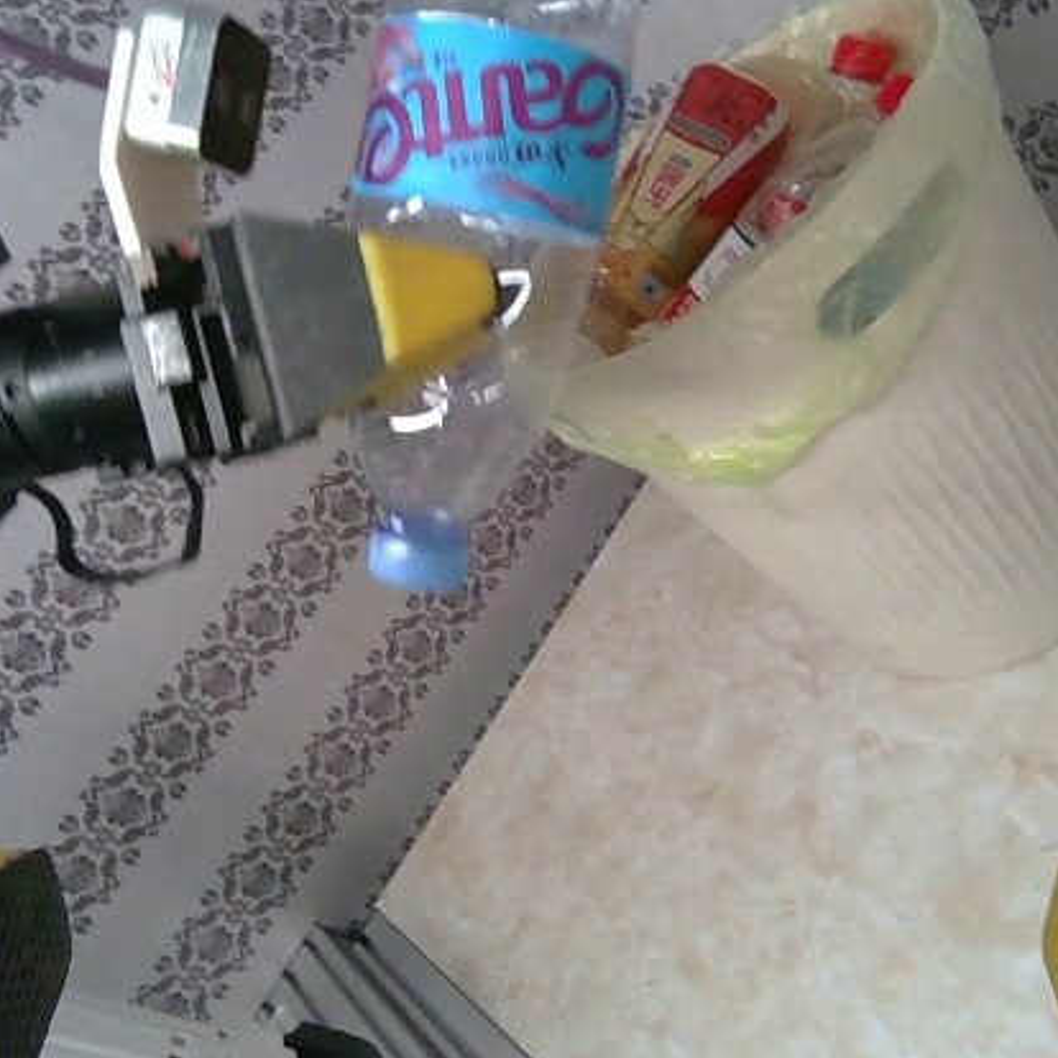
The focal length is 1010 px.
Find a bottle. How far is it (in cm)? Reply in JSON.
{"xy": [512, 3], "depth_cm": 27.1}
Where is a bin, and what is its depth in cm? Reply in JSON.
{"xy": [898, 417], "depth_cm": 43.7}
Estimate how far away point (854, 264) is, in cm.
39.0
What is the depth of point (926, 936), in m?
0.496
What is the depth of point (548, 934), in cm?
67.6
